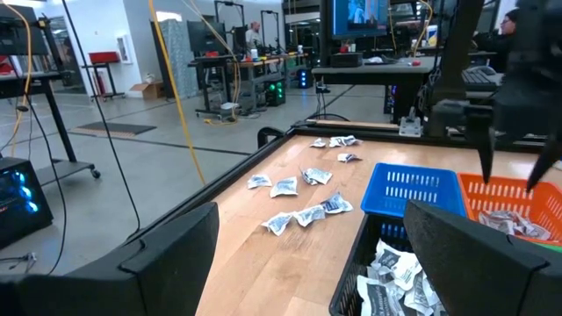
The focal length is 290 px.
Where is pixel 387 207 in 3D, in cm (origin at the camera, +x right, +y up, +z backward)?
(15.7, -7.0, -42.7)

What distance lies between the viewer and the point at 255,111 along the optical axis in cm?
388.4

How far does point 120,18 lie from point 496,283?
5.293 meters

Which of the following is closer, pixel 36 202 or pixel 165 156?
pixel 36 202

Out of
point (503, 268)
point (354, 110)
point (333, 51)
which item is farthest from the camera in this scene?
point (354, 110)

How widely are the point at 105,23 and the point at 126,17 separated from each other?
36.4 centimetres

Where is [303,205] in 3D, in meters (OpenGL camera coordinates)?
(0.033, -0.075, -0.475)

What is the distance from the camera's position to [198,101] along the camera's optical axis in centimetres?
433.6

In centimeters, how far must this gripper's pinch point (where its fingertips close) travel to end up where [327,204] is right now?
36.1

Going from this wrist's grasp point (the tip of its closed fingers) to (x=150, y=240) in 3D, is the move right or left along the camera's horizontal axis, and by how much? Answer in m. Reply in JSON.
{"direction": "left", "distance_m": 0.044}

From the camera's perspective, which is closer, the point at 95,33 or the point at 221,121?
the point at 221,121

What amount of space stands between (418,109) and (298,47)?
375.8cm

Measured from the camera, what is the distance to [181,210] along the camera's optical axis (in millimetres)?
461

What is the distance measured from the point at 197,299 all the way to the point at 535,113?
0.316m

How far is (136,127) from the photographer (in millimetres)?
3454

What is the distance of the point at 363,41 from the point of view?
4.138 ft

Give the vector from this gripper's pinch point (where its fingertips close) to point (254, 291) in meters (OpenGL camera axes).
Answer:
(-0.042, -0.126, -0.204)

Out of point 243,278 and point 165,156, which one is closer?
point 243,278

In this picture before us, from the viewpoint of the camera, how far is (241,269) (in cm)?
34.6

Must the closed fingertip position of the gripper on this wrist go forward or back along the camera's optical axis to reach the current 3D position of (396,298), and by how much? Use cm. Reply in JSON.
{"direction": "forward", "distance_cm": 15.2}

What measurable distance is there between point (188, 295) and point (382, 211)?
297mm

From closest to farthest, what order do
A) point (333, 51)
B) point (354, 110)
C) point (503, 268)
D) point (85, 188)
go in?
1. point (503, 268)
2. point (333, 51)
3. point (85, 188)
4. point (354, 110)

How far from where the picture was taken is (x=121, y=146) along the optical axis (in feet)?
9.679

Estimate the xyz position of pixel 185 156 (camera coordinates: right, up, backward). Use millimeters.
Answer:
(-893, 39, -2595)

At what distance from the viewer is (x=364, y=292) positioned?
10.65 inches

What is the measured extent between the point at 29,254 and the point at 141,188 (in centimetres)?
72.3

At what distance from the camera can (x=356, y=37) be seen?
1154 mm
